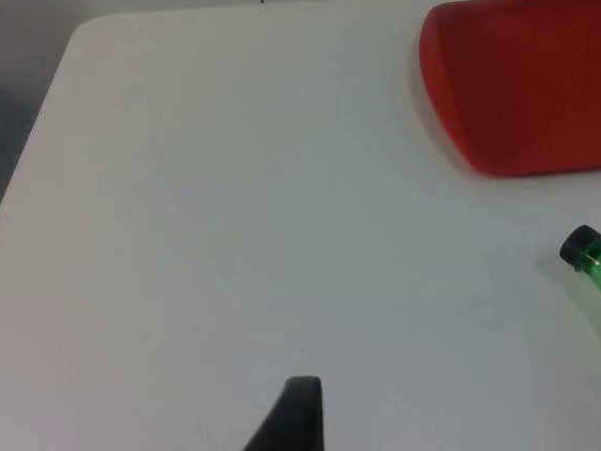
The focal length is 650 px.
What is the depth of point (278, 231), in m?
0.512
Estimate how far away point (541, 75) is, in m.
0.614
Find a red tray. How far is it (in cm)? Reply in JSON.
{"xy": [550, 82], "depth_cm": 60.6}
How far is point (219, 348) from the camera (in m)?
0.447
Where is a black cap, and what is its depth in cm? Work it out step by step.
Location: (583, 236)
Endpoints: (563, 259), (593, 229)
Apparent span = sqrt((593 - 563)^2 + (259 - 229)^2) = 42 px
Actual span ≈ 2.8 cm
Depth = focal length * actual span / apparent span = 650 * 2.8 / 42 = 43.3 cm
